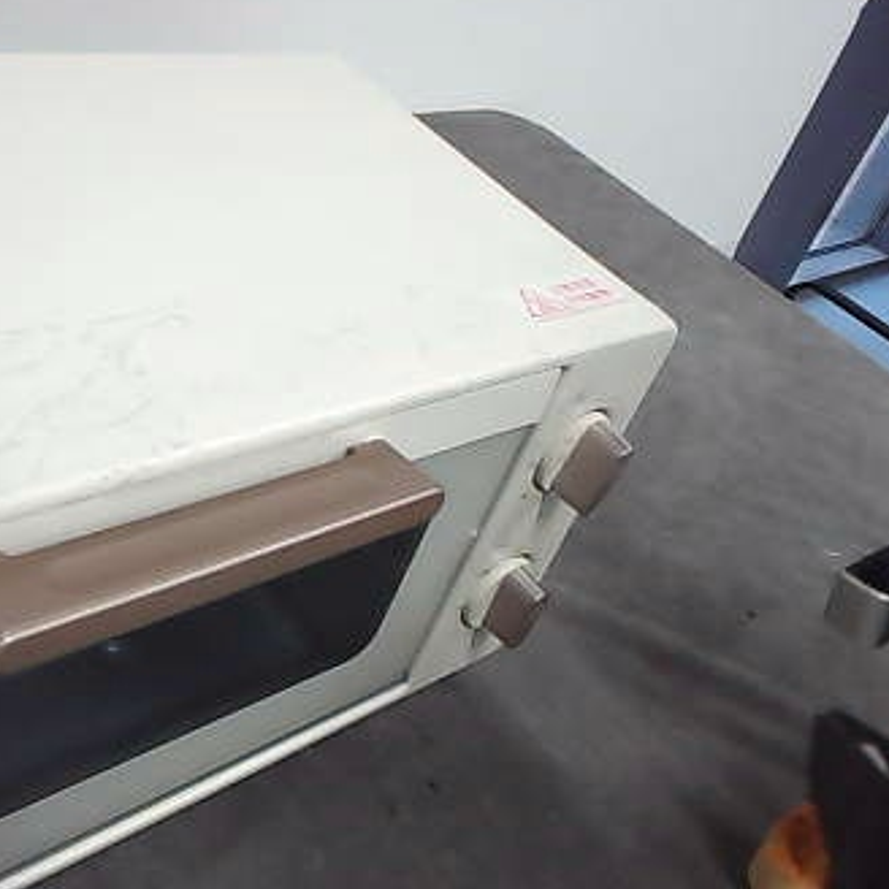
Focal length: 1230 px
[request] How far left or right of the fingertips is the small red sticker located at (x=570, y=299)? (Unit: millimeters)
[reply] right: 62 mm
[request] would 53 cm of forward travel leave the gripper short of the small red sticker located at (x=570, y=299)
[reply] no
